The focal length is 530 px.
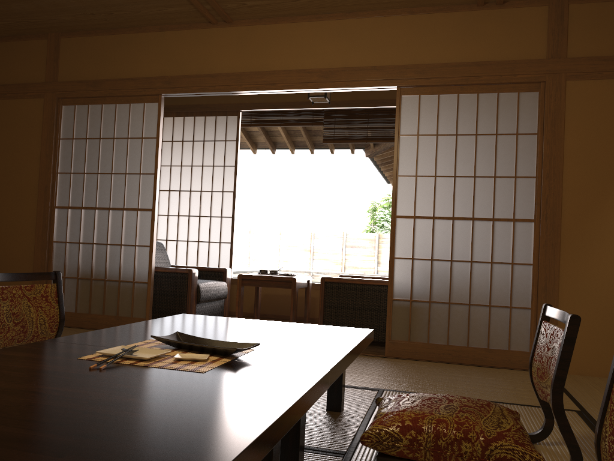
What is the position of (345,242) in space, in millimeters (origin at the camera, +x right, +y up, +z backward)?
(856, -37, -11766)

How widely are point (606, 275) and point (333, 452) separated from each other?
2.47 metres

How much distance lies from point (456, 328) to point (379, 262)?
4.86 metres

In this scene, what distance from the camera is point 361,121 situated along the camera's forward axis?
18.6ft

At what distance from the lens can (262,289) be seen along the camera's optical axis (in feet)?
19.0

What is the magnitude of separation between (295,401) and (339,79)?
3148 mm

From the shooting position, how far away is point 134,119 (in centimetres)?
805

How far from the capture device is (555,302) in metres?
3.50

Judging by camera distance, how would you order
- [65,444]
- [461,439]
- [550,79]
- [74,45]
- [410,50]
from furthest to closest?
[74,45], [410,50], [550,79], [461,439], [65,444]

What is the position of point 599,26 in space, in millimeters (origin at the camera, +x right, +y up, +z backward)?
(1932, 1413, -3507)

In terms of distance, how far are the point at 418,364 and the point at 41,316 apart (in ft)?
7.59

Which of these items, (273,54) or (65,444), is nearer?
(65,444)

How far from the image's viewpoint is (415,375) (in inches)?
126

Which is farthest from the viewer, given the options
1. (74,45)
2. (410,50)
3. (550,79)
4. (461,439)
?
(74,45)

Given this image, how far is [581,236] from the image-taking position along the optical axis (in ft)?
11.4

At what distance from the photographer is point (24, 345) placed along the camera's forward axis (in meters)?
1.70

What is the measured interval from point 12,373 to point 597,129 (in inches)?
141

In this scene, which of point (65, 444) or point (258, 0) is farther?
point (258, 0)

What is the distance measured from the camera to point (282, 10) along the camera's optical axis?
13.0 feet

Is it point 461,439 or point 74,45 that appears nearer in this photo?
point 461,439

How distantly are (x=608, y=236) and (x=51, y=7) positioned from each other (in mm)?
4352

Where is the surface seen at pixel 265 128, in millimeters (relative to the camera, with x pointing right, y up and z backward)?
(-554, 1523, -7174)

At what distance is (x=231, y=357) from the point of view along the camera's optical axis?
5.44ft
